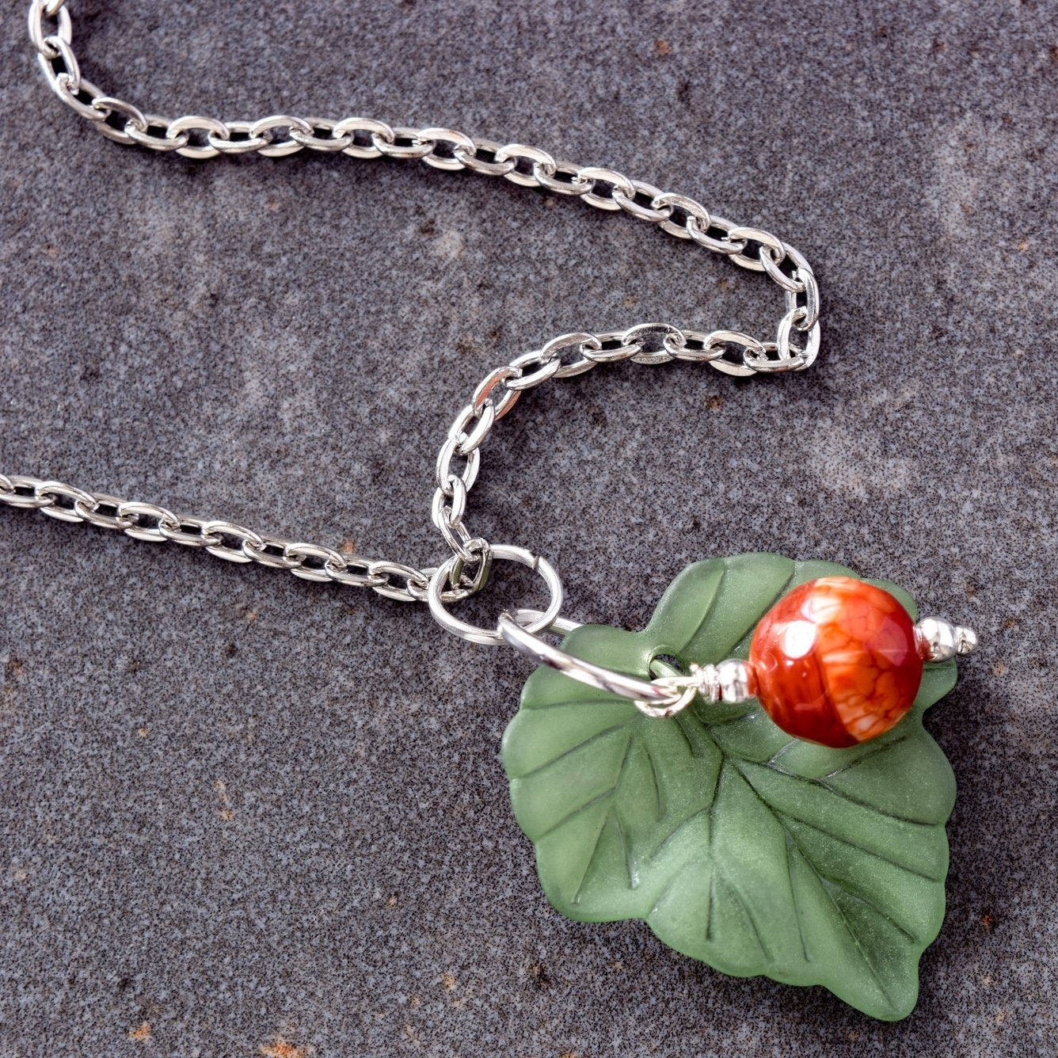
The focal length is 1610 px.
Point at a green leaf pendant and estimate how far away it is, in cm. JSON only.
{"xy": [737, 805], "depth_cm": 8.7}
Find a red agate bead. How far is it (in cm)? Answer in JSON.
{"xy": [836, 661], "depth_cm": 8.1}
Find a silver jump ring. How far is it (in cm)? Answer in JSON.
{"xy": [496, 632], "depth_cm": 8.9}
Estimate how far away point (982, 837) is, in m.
0.090
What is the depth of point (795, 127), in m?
0.100
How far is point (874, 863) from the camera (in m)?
0.086
